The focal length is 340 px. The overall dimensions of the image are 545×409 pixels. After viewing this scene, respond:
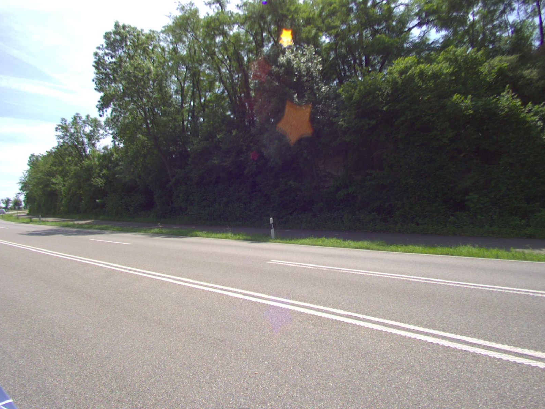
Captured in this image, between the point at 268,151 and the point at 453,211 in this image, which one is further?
the point at 268,151

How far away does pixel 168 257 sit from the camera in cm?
1015

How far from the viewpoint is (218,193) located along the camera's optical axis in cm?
2879

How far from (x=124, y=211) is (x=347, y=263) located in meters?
36.3

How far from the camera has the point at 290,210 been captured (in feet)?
80.7

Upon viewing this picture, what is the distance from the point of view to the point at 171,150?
109 feet

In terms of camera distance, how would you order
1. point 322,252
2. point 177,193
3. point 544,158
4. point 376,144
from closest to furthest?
point 322,252 → point 544,158 → point 376,144 → point 177,193

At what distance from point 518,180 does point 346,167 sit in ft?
27.2

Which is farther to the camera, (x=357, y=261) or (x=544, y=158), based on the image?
(x=544, y=158)

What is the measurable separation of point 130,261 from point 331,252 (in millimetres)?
6367

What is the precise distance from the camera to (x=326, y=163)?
24.7 meters

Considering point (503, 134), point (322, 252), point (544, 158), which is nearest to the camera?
point (322, 252)

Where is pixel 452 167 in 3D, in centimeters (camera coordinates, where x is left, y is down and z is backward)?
(-884, -179, -1751)

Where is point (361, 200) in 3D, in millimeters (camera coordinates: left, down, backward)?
(-5791, -280, -22697)

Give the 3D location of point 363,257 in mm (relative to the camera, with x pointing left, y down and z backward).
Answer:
(-2648, 1493, -10155)

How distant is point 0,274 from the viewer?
25.8 feet

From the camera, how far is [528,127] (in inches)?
628

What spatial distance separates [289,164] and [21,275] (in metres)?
20.6

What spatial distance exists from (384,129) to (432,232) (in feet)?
19.1

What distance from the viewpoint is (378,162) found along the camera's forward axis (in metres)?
23.0

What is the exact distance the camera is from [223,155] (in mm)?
27148

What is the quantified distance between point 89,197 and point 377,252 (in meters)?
45.9

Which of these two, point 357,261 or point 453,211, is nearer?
point 357,261
